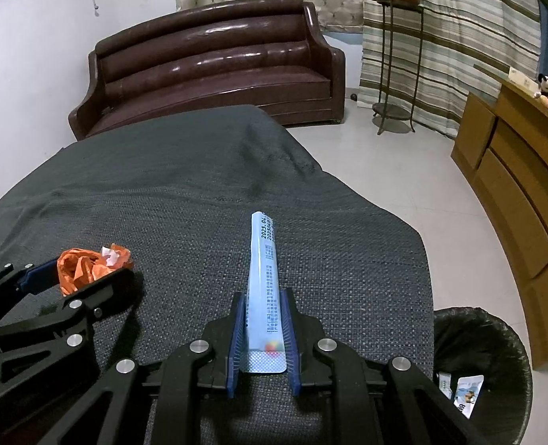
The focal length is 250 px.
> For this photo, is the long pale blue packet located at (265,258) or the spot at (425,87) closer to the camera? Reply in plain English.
Measured from the camera, the closer of the long pale blue packet located at (265,258) and the spot at (425,87) is the long pale blue packet located at (265,258).
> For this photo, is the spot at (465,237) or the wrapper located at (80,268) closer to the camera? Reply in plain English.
Measured from the camera, the closer of the spot at (465,237) and the wrapper located at (80,268) is the wrapper located at (80,268).
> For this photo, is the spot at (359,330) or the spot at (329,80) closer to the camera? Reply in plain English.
Measured from the camera, the closer of the spot at (359,330) and the spot at (329,80) is the spot at (359,330).
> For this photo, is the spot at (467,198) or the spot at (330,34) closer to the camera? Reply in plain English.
Measured from the camera, the closer of the spot at (467,198) and the spot at (330,34) is the spot at (467,198).
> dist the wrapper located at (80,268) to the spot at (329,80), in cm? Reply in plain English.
The spot at (329,80) lies at a distance from the wrapper located at (80,268) of about 159.4 centimeters.
